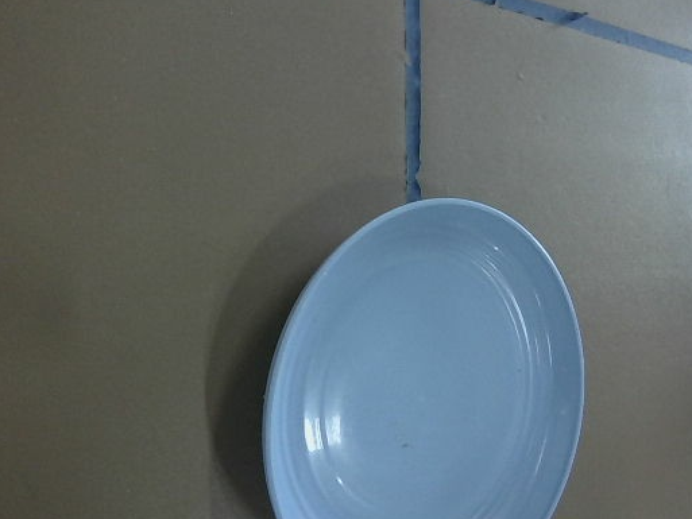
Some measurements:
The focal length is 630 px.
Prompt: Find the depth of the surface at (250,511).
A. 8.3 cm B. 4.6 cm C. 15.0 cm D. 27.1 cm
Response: D. 27.1 cm

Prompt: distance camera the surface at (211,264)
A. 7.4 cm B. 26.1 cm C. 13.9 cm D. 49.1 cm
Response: B. 26.1 cm

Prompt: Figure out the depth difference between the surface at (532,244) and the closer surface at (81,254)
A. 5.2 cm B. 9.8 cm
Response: B. 9.8 cm

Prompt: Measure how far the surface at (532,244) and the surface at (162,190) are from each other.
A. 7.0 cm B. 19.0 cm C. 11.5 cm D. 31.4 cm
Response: B. 19.0 cm

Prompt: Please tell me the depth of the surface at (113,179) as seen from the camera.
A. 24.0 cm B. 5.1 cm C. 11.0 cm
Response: A. 24.0 cm

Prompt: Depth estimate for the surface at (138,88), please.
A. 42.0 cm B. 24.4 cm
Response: B. 24.4 cm

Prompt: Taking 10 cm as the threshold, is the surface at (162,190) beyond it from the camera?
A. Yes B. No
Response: A. Yes

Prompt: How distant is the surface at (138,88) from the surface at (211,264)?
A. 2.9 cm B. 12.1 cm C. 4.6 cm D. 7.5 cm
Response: D. 7.5 cm

